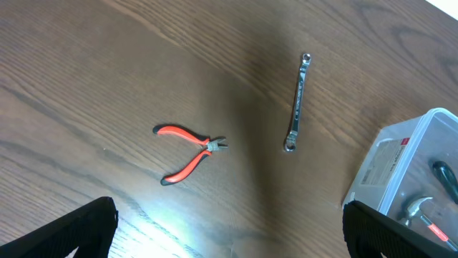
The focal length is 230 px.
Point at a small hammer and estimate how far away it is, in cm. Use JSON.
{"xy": [413, 212], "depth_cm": 36.8}
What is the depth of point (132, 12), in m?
0.368
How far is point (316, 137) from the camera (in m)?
0.378
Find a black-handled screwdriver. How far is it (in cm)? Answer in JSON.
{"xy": [442, 172], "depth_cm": 38.1}
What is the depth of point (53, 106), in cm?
33.0
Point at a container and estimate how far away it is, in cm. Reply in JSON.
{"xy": [416, 142], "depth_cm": 28.7}
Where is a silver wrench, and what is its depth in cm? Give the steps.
Position in the image: (290, 140)
Endpoints: (289, 151), (305, 54)
Span in the image = sqrt((305 - 289)^2 + (151 - 54)^2) = 98 px
True span: about 17.0 cm
Depth = focal length * true span / span in the image = 230 * 17.0 / 98 = 39.9 cm
